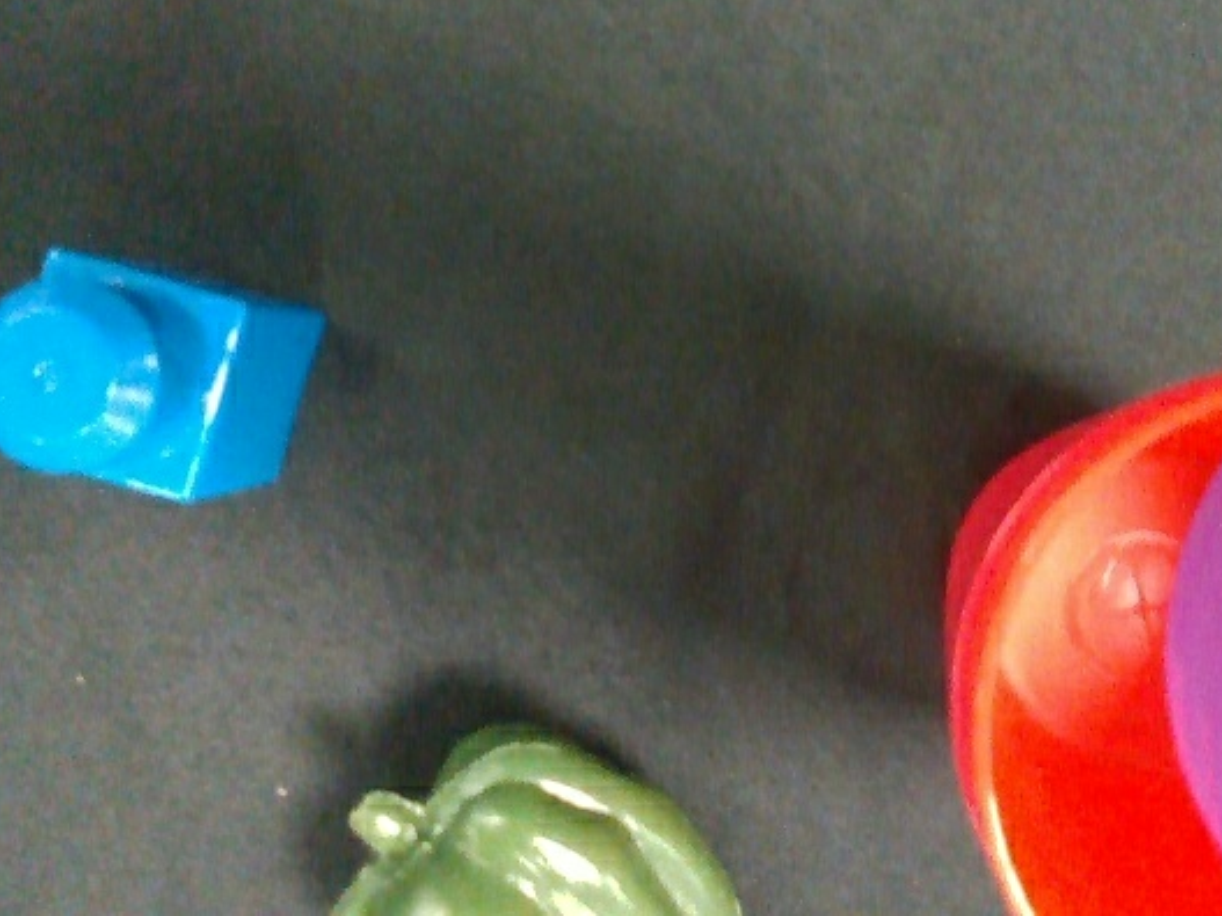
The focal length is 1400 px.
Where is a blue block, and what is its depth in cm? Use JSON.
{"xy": [149, 379], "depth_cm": 19.6}
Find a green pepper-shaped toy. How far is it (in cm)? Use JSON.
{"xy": [541, 849], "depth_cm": 20.6}
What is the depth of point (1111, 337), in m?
0.24
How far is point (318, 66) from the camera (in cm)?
24.6
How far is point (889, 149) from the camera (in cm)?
24.4
